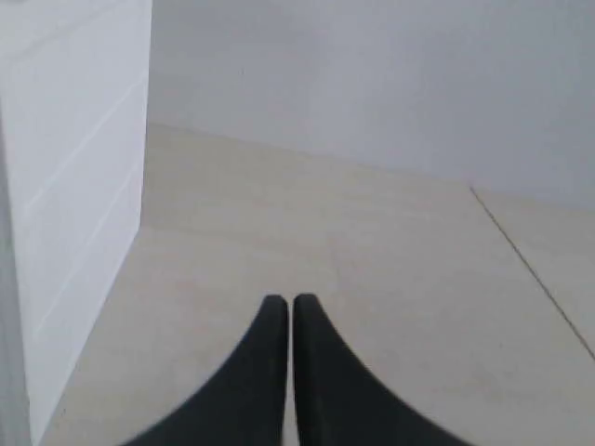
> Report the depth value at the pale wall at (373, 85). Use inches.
25.4 in
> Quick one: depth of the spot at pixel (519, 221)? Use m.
0.671 m
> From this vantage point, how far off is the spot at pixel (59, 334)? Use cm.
26.6 cm
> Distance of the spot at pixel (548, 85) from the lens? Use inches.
25.5 in
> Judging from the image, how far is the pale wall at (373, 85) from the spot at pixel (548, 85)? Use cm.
24.5 cm
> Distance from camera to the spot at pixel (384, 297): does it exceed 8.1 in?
Yes
